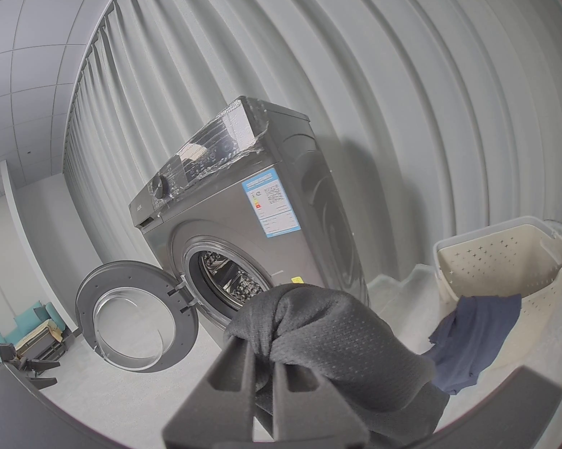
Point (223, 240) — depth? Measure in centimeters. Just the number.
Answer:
41.3
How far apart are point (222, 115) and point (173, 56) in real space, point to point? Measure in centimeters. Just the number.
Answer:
101.8
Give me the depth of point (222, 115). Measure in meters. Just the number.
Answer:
0.276
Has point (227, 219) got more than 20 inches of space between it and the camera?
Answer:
nope
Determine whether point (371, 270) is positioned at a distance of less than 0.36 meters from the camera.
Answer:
nope
